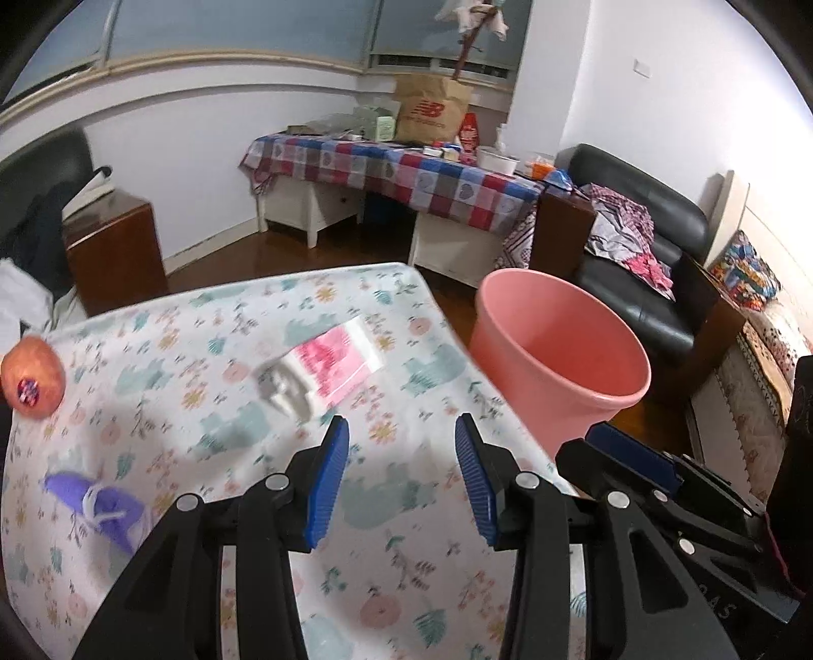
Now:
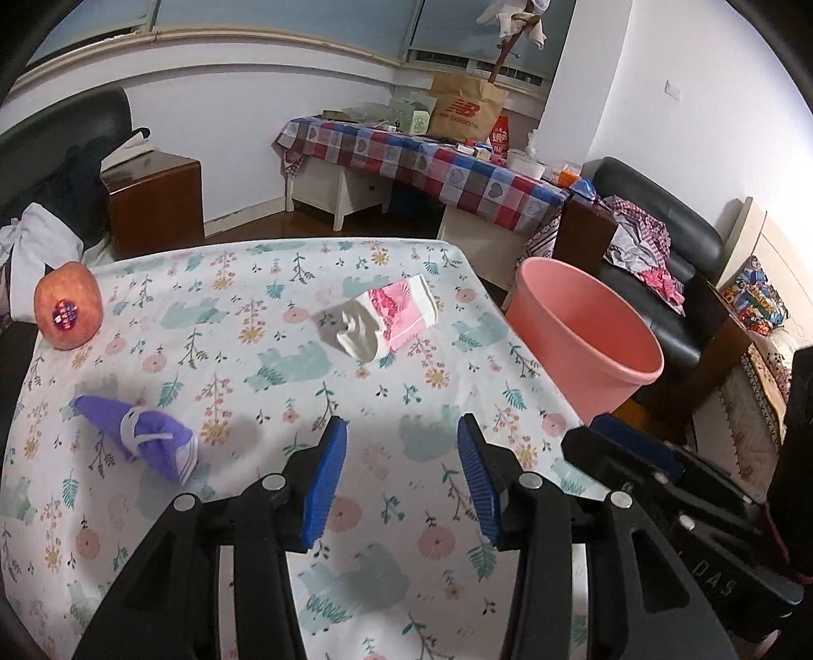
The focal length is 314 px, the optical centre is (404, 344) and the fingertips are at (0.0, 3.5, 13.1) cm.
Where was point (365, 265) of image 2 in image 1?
[310, 304]
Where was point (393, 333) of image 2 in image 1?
[332, 387]
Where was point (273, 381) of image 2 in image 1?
[214, 449]
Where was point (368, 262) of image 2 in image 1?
[313, 300]
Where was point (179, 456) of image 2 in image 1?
[133, 533]
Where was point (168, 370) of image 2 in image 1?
[122, 441]
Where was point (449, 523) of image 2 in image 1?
[394, 592]
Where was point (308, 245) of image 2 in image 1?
[250, 289]
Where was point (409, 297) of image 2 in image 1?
[348, 344]
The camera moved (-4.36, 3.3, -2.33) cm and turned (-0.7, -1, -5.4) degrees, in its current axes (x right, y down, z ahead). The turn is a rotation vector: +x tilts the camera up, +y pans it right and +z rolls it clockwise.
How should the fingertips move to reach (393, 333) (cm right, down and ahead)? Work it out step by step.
Same point in image 1: (332, 387)
Lens distortion: small
With the camera's turn undone = (332, 387) rotated by (0.7, 1, 5.4) degrees = (334, 376)
Disparity in x = 334 - 393 = -59 px
Pixels from centre = 334 - 404 = -70 px
Depth = (focal length · move right - pixels from centre · move ahead) / disparity = (314 · (-4.36) - (-70) · (-2.33)) / (-59) = (-1369.04 - 163.1) / (-59) = -1532.14 / (-59) = 26.0 cm
Right of the camera = (x - centre x) · depth / focal length = (393 - 404) · 26.0 / 314 = -0.9 cm
Down from the camera = (y - centre y) · depth / focal length = (333 - 344) · 26.0 / 314 = -0.9 cm
From the fingertips = (right, down, depth) - fingertips = (-0.9, -0.9, 26.0) - (0.0, 3.5, 13.1) = (-0.9, -4.4, 12.9) cm
Between the fingers? no
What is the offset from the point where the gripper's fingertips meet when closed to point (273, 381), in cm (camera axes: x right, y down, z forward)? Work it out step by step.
Same point in image 1: (214, 449)
Lens distortion: too large to triangulate
Estimated depth ≈ 21.0 cm
Right of the camera ≈ -9.4 cm
Down from the camera ≈ 2.6 cm
From the fingertips = (right, down, depth) - fingertips = (-9.4, 2.6, 21.0) - (0.0, 3.5, 13.1) = (-9.4, -0.9, 7.9) cm
Between the fingers? no
